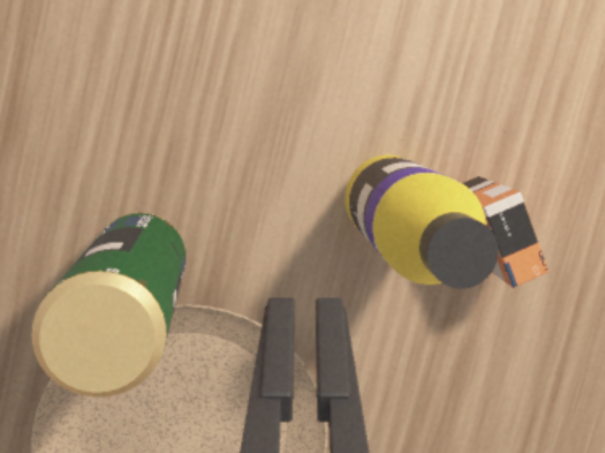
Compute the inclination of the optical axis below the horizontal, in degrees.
77 deg
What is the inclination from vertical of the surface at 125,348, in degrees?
90 deg
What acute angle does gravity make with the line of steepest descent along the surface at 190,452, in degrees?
90 deg
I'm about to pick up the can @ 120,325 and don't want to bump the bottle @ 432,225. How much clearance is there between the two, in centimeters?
10 cm
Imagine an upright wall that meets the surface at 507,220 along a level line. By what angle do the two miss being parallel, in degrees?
90 deg
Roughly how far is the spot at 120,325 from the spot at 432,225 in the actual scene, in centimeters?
13 cm
